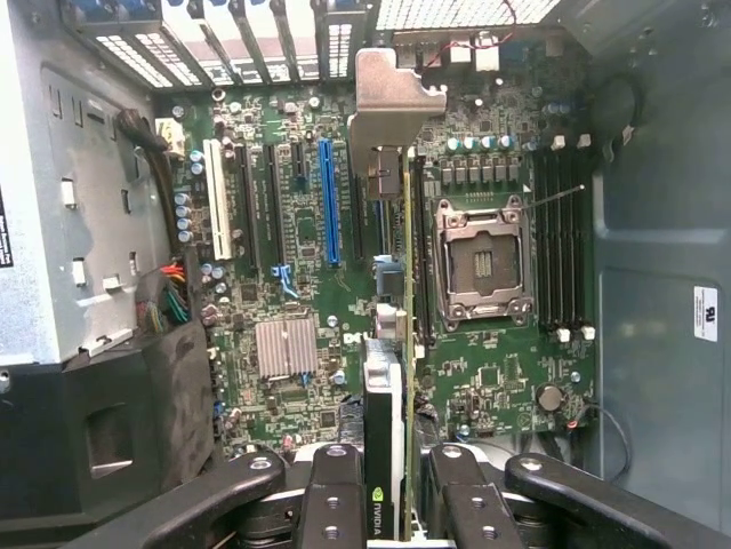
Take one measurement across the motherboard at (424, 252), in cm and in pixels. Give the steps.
Actual span ≈ 30.4 cm
Endpoints: (204, 287), (589, 227)
Apparent span = √((589 - 204)² + (287 - 227)²) = 390 px
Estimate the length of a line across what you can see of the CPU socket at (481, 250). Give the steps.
Actual span ≈ 8.4 cm
Endpoints: (480, 210), (485, 317)
Apparent span = √((485 - 480)² + (317 - 210)²) = 107 px
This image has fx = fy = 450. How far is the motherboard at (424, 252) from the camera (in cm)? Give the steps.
Depth = focal length · actual span / apparent span = 450 · 30.4 / 390 = 35.1 cm
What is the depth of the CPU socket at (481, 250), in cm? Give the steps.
Depth = focal length · actual span / apparent span = 450 · 8.4 / 107 = 35.3 cm
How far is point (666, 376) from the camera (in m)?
0.290
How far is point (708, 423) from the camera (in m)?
0.257
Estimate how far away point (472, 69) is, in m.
0.321
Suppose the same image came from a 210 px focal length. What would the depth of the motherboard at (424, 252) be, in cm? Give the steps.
Depth = focal length · actual span / apparent span = 210 · 30.4 / 390 = 16.4 cm
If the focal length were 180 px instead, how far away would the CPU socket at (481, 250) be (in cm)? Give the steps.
Depth = focal length · actual span / apparent span = 180 · 8.4 / 107 = 14.1 cm
